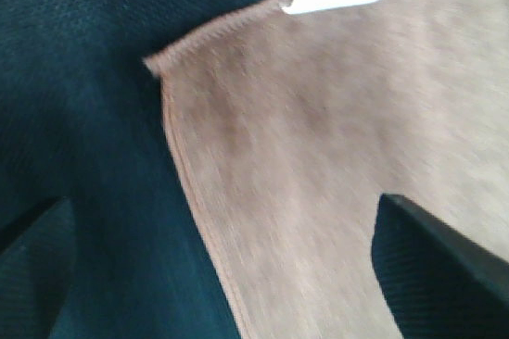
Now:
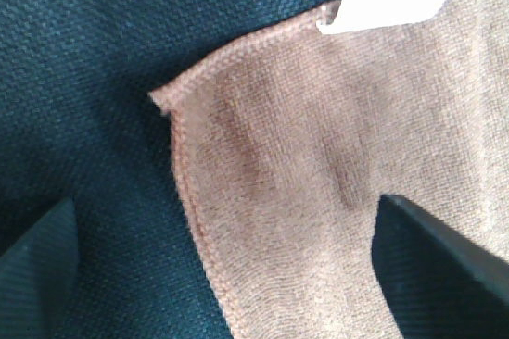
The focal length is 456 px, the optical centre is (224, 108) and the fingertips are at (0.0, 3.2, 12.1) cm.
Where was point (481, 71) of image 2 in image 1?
[423, 45]
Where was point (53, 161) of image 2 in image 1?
[65, 121]
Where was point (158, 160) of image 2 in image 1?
[151, 120]
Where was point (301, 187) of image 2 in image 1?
[272, 144]
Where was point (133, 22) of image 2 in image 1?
[129, 5]
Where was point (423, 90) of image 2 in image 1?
[373, 61]
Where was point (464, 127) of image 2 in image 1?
[409, 93]
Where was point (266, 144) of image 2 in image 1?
[242, 107]
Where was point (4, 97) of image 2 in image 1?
[24, 67]
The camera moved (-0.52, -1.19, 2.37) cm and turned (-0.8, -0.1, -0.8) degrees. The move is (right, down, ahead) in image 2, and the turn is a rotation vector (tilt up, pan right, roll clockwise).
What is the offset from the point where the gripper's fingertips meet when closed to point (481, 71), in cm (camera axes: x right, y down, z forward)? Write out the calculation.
Same point in image 1: (423, 45)
Lens distortion: small
Corrected for the turn = (423, 45) rotated by (0.8, 0.1, 0.8) degrees = (425, 41)
Disparity in x = 425 - 481 = -56 px
Pixels from centre = 425 - 224 = 201 px
Depth = (focal length × move right - pixels from centre × move ahead) / disparity = (456 × (-0.52) - 201 × 2.37) / (-56) = (-237.12 - 476.37) / (-56) = -713.49 / (-56) = 12.7 cm
Right of the camera = (x - centre x) × depth / focal length = (481 - 224) × 12.7 / 456 = 7.2 cm
Down from the camera = (y - centre y) × depth / focal length = (71 - 108) × 12.7 / 456 = -1.0 cm
From the fingertips = (right, down, depth) - fingertips = (7.2, -1.0, 12.7) - (0.0, 3.2, 12.1) = (7.2, -4.2, 0.6) cm
Between the fingers? no
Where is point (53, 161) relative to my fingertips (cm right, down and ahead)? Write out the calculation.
Same point in image 1: (65, 121)
Lens distortion: small
Corrected for the turn = (65, 121) rotated by (0.8, 0.1, 0.8) degrees = (66, 112)
Disparity in y = 112 - 161 = -49 px
Pixels from centre = 112 - 108 = 4 px
Depth = (focal length × move down - pixels from centre × move ahead) / disparity = (456 × (-1.19) - 4 × 2.37) / (-49) = (-542.64 - 9.48) / (-49) = -552.12 / (-49) = 11.3 cm
Right of the camera = (x - centre x) × depth / focal length = (53 - 224) × 11.3 / 456 = -4.2 cm
Down from the camera = (y - centre y) × depth / focal length = (161 - 108) × 11.3 / 456 = 1.3 cm
From the fingertips = (right, down, depth) - fingertips = (-4.2, 1.3, 11.3) - (0.0, 3.2, 12.1) = (-4.2, -1.9, -0.8) cm
Between the fingers? no
